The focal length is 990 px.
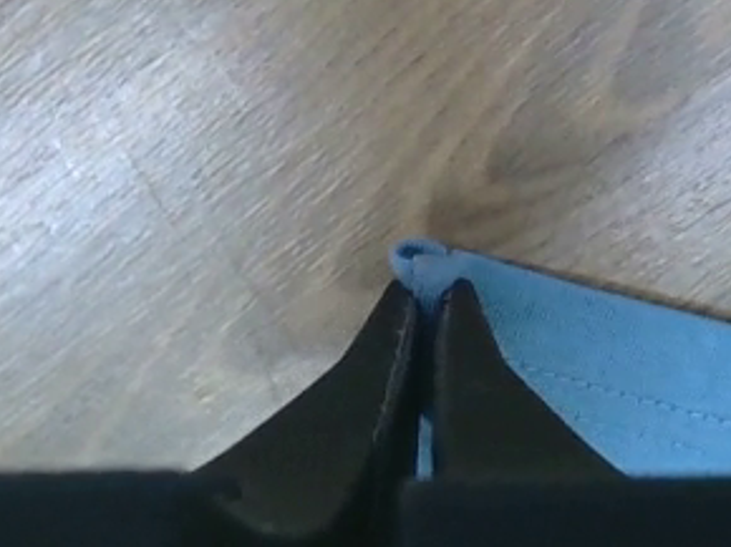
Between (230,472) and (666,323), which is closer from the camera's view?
(230,472)

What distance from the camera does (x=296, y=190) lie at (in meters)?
0.15

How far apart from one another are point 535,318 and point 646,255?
0.02m

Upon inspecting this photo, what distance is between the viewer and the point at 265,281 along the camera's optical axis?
0.15 meters

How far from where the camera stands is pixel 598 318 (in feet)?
0.50

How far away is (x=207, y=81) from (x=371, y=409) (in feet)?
0.21

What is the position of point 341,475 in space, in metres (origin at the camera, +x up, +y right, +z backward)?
(-0.016, -0.002, -0.082)

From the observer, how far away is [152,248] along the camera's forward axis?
154 millimetres

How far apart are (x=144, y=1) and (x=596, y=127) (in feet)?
0.22

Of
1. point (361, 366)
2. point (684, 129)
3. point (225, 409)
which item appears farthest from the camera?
point (225, 409)

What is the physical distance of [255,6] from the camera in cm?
13.9

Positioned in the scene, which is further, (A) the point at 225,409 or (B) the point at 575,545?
(A) the point at 225,409

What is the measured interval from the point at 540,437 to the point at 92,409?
9.7 cm

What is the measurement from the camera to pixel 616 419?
0.16 m

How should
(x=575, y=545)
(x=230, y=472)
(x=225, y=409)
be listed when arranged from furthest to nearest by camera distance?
(x=225, y=409) → (x=230, y=472) → (x=575, y=545)

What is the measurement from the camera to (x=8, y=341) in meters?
0.16

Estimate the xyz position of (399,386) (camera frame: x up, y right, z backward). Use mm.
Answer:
(-12, 4, -106)

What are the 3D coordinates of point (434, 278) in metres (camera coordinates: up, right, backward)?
(-0.001, 0.011, -0.151)

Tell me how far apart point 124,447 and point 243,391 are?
22 mm

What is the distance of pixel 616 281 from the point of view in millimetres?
150

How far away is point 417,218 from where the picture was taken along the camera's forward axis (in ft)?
0.49

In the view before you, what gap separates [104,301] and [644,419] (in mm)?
86

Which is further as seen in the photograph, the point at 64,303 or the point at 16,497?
the point at 64,303
